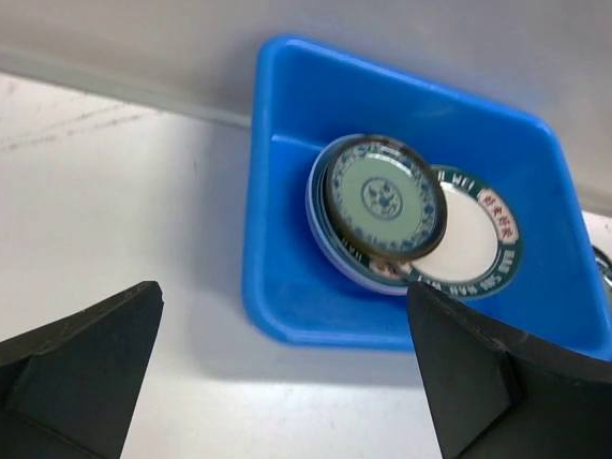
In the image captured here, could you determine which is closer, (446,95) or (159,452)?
(159,452)

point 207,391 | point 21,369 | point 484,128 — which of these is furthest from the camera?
point 484,128

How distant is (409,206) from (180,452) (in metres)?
0.34

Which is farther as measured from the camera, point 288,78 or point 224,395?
point 288,78

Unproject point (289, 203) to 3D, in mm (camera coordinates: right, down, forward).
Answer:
(-19, -31, 494)

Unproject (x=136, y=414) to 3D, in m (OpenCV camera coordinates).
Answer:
(-0.144, 0.158, 0.349)

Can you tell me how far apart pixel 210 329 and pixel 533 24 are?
1.445 feet

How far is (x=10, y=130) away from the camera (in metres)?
0.41

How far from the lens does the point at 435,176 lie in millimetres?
502

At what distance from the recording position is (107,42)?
1.438 ft

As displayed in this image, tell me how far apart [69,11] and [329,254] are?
13.76 inches

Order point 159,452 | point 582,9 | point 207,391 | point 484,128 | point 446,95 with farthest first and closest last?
1. point 484,128
2. point 446,95
3. point 582,9
4. point 207,391
5. point 159,452

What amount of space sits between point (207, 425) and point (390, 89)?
392 millimetres

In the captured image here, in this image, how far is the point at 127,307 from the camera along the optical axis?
0.12m

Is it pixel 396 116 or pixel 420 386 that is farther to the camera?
pixel 396 116

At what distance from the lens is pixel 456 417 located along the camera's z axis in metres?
0.10

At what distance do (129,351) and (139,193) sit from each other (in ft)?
1.13

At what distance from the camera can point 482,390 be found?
8.9 cm

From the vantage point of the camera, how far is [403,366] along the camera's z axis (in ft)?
1.51

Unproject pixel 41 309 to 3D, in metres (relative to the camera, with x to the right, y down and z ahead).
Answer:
(-0.229, 0.069, 0.357)

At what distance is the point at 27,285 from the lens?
1.184 feet

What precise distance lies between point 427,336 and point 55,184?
40.3cm

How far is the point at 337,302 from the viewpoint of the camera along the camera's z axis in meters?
0.46
